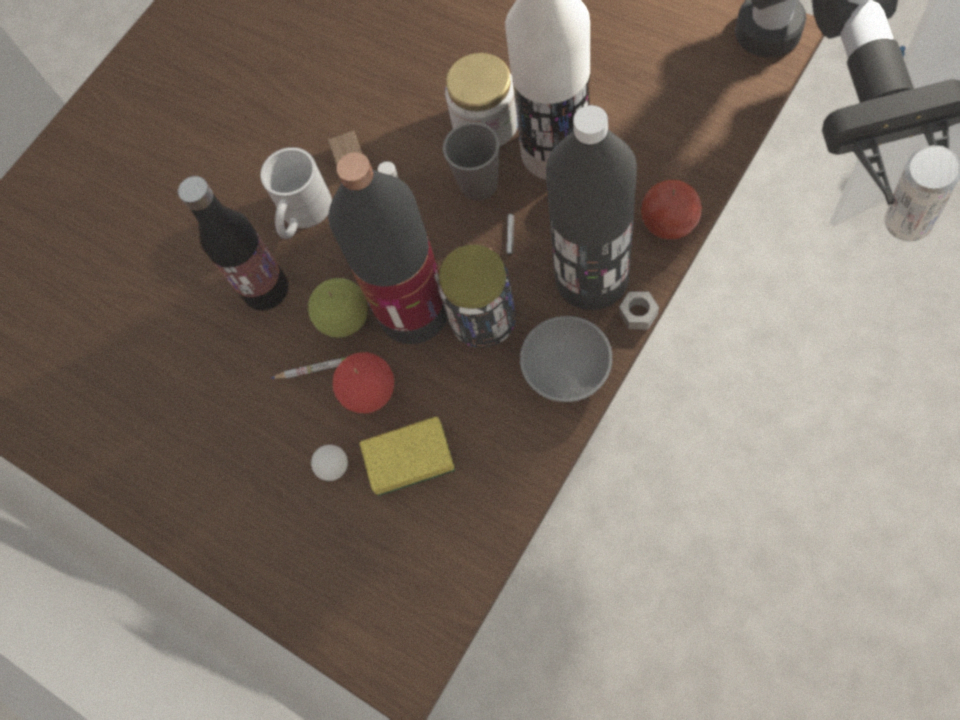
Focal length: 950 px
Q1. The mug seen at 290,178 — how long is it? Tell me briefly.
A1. At full length, the mug seen at 290,178 measures close to 98 millimeters.

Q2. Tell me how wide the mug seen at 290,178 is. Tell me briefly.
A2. Measured across, the mug seen at 290,178 comes to 63 millimeters.

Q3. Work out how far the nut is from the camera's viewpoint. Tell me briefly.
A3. From where the picture was taken, the nut is about 1104 millimeters away.

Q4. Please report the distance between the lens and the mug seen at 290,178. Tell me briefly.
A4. Looking through the camera, the mug seen at 290,178 is about 1209 millimeters away.

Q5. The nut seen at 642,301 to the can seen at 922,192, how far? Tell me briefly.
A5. Going straight from the nut seen at 642,301 to the can seen at 922,192 covers 314 millimeters.

